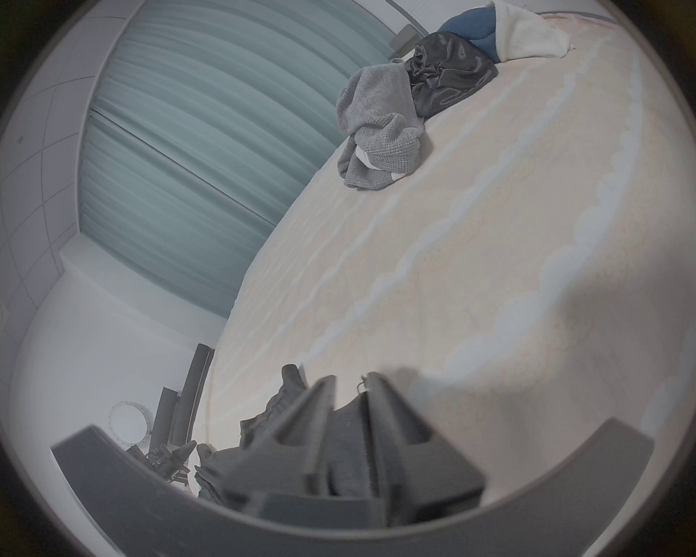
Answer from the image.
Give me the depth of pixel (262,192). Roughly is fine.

1.30 meters.

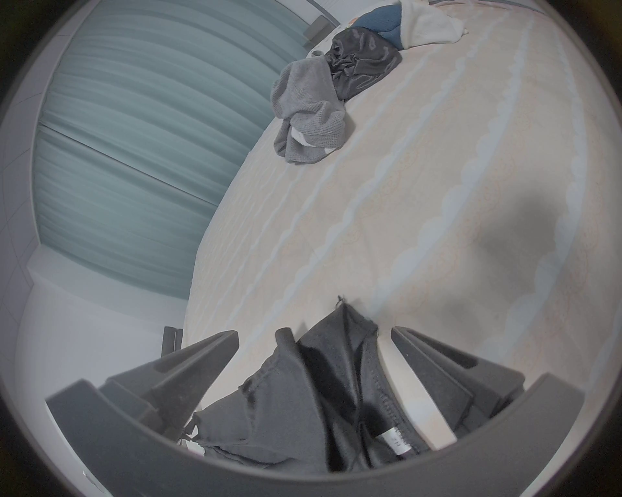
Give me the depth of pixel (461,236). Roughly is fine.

0.09 meters.

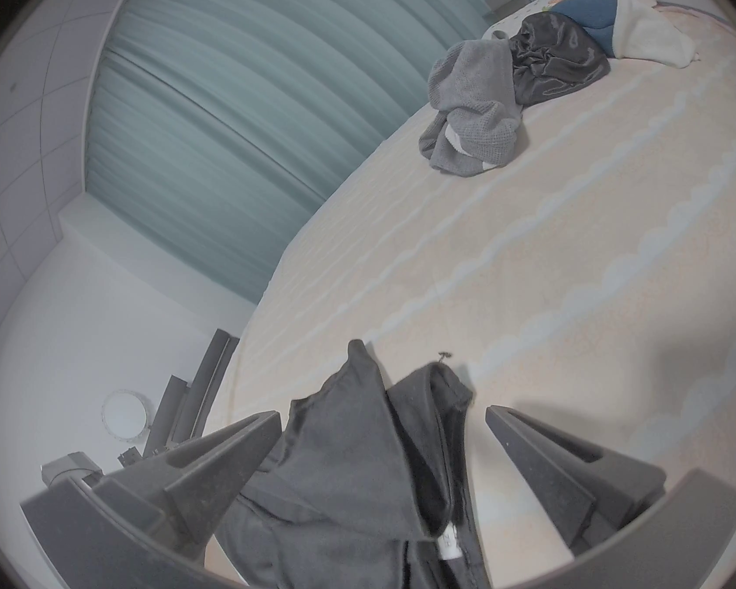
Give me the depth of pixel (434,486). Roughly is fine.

0.10 meters.

